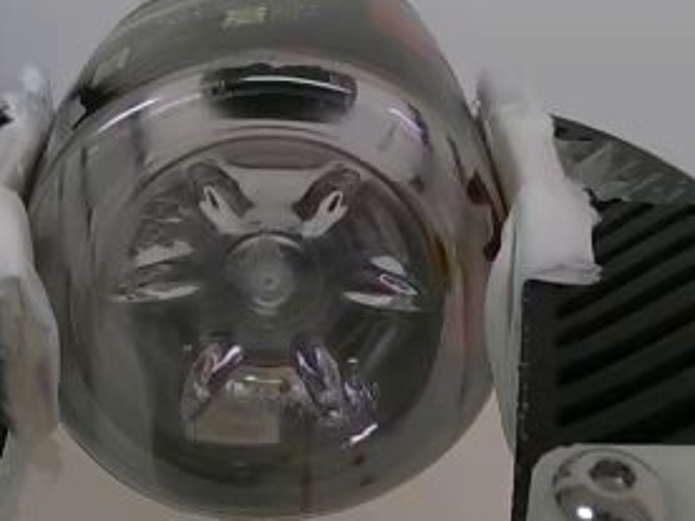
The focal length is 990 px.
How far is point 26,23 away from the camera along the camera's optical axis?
519mm

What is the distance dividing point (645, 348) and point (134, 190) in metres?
0.055

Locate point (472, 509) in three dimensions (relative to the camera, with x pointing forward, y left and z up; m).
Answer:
(0.345, -0.042, -0.083)

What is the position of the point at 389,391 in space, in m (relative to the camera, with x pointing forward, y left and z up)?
(0.114, -0.005, -0.014)

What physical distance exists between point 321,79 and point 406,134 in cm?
1.1

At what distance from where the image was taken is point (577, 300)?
9.0 cm

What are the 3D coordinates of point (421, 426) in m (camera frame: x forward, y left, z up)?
(0.115, -0.008, -0.019)

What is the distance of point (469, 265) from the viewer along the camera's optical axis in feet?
0.358

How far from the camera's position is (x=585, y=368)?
8.4 cm

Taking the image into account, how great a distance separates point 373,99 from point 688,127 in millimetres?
339

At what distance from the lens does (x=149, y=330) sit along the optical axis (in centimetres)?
11.1

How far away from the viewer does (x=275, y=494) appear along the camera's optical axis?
116 millimetres

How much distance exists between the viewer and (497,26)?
0.420 metres

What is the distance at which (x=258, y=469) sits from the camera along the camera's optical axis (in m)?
0.115

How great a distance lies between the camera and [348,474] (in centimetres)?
11.6
